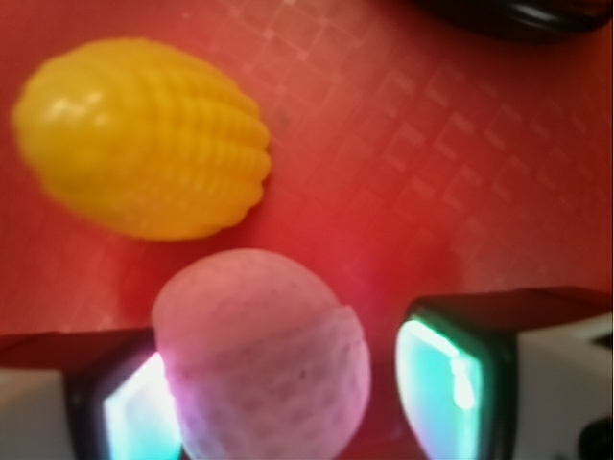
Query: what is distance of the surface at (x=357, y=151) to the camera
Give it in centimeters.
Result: About 6.9 cm.
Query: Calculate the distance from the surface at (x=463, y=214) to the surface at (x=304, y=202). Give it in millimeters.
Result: They're about 36 mm apart.
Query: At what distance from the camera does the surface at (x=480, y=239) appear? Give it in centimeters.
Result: About 7.1 cm.
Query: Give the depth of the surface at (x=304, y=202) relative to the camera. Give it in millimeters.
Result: Roughly 69 mm.
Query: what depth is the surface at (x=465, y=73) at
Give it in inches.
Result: Looks like 2.7 in.
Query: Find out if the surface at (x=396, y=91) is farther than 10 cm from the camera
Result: Nope
